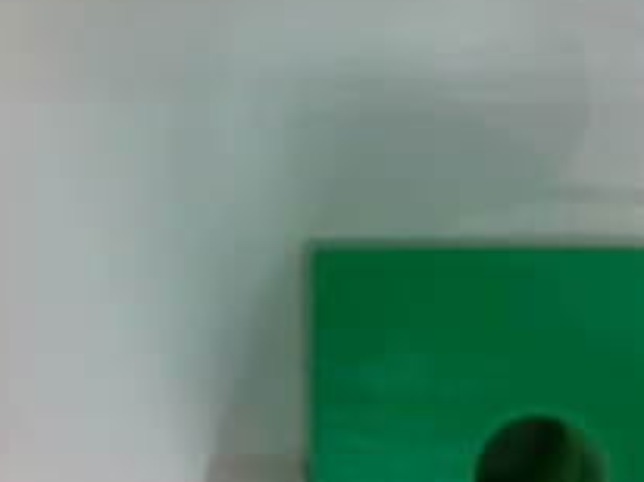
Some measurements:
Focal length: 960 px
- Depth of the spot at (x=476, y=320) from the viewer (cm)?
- Around 12.7 cm.
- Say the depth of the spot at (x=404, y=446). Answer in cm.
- Around 12.7 cm.
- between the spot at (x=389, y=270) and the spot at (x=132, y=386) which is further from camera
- The spot at (x=132, y=386).
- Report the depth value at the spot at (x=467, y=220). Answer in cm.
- Around 15.7 cm.
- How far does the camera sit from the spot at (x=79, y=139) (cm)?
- Around 15.0 cm.
